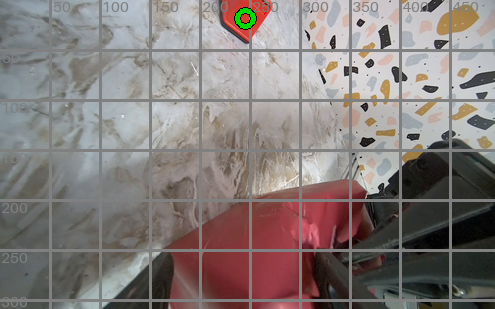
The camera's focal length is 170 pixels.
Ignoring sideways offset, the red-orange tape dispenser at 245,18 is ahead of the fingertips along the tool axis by twenty-eight centimetres.
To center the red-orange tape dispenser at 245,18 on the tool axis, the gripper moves one centimetre to the right and sixteen centimetres up.
